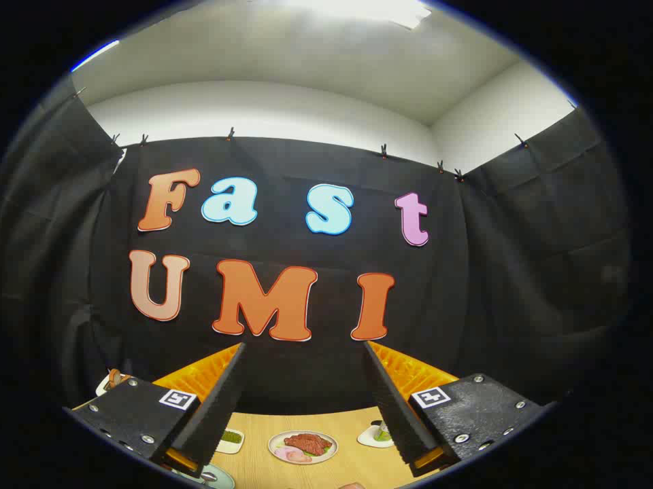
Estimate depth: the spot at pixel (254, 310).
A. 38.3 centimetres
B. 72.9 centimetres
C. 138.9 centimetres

B. 72.9 centimetres

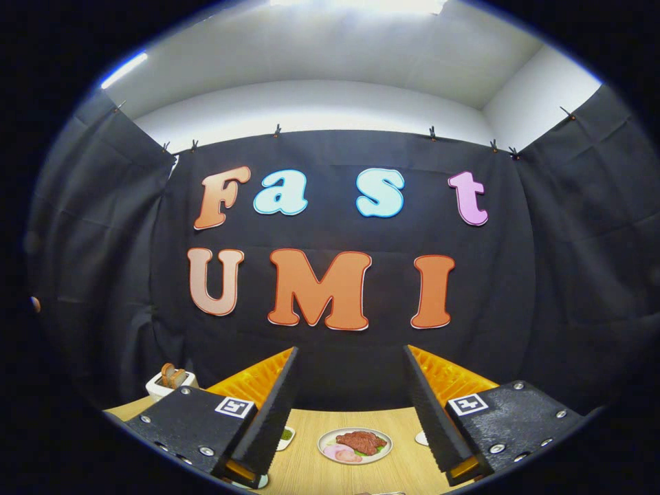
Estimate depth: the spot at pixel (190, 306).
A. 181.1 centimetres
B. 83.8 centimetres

B. 83.8 centimetres

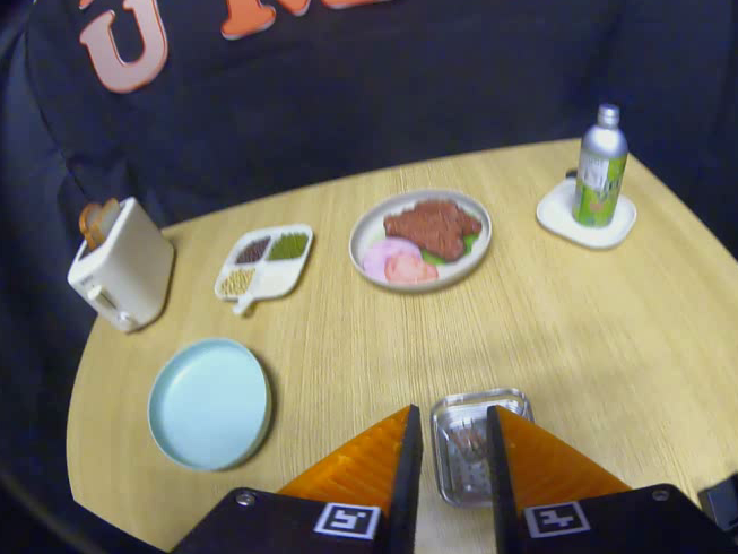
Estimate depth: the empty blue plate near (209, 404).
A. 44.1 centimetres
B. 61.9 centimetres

A. 44.1 centimetres

